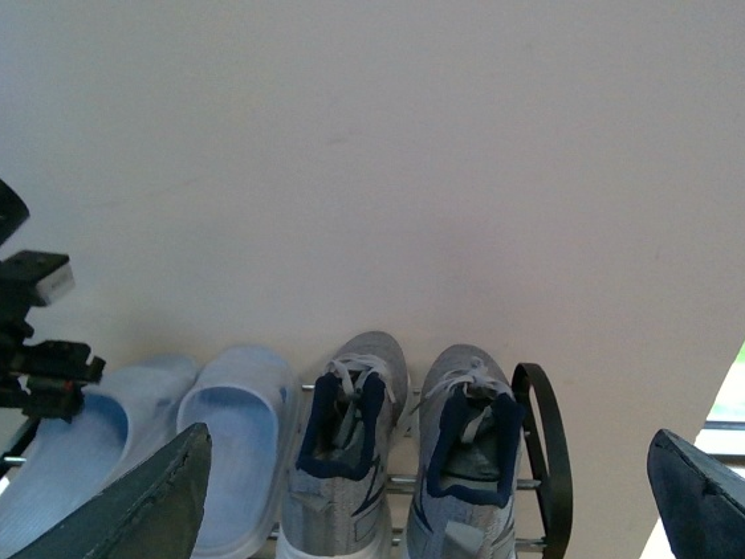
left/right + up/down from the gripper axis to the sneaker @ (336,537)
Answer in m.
Left: 0.04 m and down: 0.23 m
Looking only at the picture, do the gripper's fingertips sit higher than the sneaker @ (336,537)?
Yes
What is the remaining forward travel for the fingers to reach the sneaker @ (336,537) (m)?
Around 0.16 m
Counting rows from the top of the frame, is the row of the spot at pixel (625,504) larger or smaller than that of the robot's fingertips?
Larger
